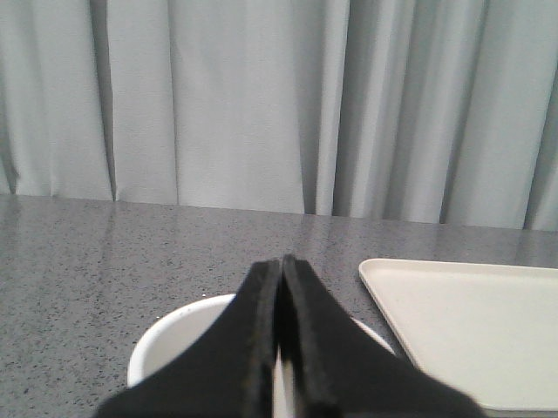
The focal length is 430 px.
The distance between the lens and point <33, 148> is 60.5 centimetres.
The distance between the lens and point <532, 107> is 64.1 centimetres.
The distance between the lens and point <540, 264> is 52.3 centimetres.
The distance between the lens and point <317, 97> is 62.7 centimetres.
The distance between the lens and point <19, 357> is 27.1 centimetres.
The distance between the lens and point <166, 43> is 58.0 centimetres.
